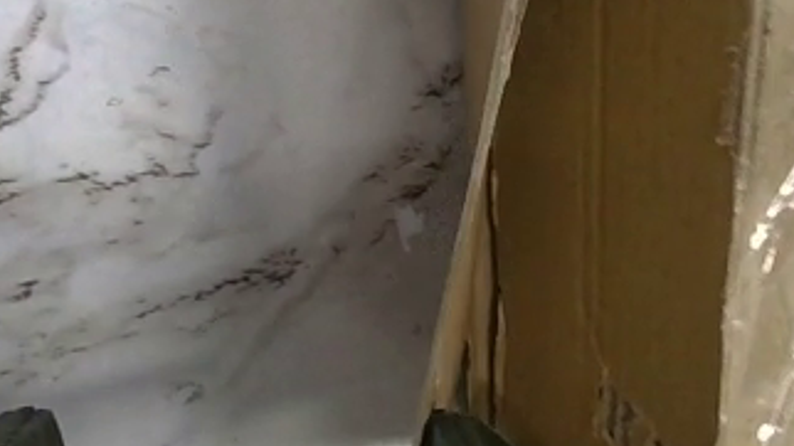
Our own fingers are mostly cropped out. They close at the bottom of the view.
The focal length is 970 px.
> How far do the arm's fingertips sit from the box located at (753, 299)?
Distance is 0.077 meters.
